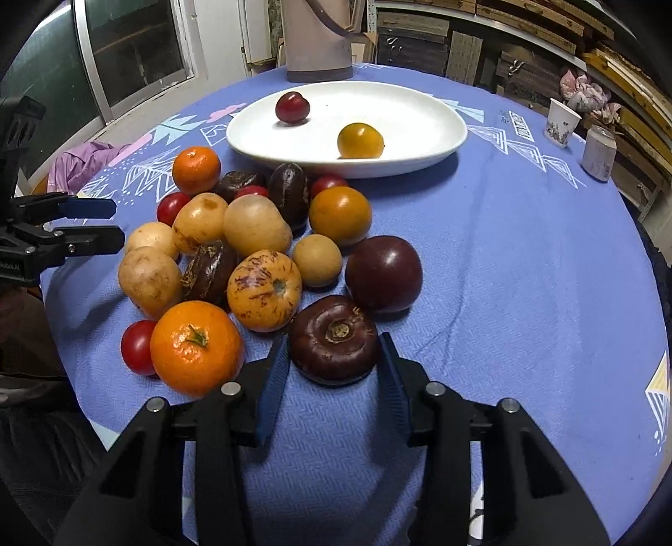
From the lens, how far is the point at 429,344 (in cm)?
12.5

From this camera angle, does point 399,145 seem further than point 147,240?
Yes

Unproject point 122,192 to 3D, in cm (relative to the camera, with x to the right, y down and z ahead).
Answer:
(-27.2, -10.9, 24.0)

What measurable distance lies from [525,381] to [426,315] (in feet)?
0.241

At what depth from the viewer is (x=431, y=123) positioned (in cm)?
25.3

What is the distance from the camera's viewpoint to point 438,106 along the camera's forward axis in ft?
0.813

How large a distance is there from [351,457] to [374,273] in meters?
0.085

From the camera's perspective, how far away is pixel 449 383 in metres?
0.112

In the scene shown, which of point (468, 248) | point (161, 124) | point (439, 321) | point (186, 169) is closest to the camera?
point (439, 321)

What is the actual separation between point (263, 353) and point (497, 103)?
2.171 ft

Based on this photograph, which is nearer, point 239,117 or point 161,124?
point 239,117

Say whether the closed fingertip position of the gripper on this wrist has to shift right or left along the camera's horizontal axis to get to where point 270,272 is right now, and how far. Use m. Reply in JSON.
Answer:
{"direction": "left", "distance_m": 0.029}

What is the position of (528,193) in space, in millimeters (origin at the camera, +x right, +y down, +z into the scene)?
(204, -86, 200)

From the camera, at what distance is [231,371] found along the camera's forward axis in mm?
98

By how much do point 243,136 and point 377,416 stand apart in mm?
278

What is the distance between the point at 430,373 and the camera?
0.116 m

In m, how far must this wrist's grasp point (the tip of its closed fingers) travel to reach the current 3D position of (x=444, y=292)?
0.072

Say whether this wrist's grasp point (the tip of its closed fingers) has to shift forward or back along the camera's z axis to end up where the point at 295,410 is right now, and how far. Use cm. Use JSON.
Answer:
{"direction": "back", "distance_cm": 2.1}

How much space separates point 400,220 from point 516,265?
0.093 metres

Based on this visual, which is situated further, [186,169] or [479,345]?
[186,169]

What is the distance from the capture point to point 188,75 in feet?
3.100

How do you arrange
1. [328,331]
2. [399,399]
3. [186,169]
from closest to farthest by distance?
[399,399], [328,331], [186,169]

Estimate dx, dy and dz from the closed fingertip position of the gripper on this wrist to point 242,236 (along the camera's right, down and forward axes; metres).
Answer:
(-0.049, -0.058, 0.004)

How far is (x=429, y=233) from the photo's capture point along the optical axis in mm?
170

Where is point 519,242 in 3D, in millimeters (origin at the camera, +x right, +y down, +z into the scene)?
(147, -27, 163)

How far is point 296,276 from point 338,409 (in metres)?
0.067

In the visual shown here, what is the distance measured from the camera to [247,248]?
13.4 cm
